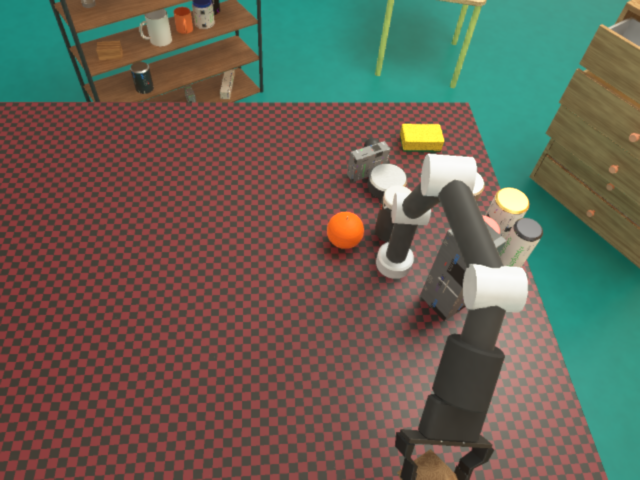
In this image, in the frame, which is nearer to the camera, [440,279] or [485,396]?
[485,396]

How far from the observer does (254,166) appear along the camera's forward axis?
3.902ft

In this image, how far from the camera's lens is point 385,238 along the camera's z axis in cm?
107.1

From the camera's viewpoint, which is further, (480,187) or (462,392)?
(480,187)

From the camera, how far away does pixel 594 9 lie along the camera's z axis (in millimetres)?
3163

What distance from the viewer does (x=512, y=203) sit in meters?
1.007

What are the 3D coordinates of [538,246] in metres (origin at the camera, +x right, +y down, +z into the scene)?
(0.861, 0.026, 2.061)

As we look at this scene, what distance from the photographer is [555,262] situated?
202.0 centimetres

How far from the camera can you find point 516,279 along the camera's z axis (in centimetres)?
59.8

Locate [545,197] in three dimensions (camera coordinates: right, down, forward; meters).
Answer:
(0.957, -0.180, 2.219)

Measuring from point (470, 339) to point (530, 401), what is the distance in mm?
382

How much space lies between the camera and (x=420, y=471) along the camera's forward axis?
0.642 metres

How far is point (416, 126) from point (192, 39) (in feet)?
4.150

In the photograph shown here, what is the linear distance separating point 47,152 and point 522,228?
1.021 m

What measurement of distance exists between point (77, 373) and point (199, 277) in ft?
0.870

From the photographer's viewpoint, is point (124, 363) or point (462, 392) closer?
point (462, 392)

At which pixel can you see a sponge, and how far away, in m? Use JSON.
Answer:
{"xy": [421, 138], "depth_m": 1.226}

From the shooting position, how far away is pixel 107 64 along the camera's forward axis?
1988 mm
